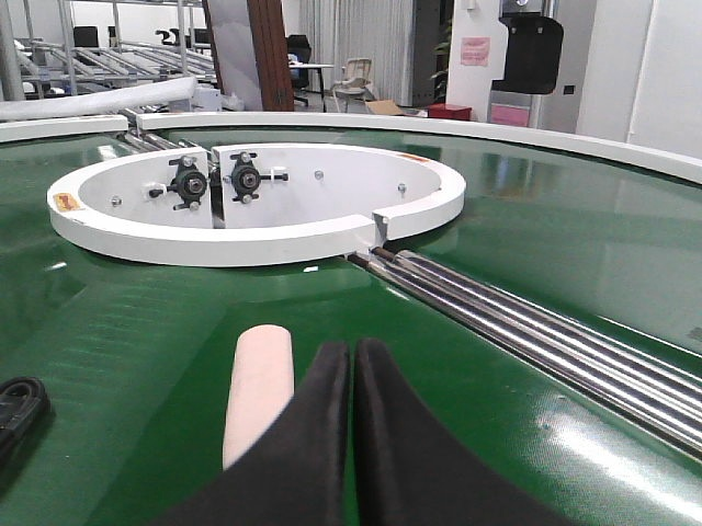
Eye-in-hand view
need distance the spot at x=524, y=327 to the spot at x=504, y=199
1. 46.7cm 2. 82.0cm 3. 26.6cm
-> 1
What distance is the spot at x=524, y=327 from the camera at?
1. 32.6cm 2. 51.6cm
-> 2
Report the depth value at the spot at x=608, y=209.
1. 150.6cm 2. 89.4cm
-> 2
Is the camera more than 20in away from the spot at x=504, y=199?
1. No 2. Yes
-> 2
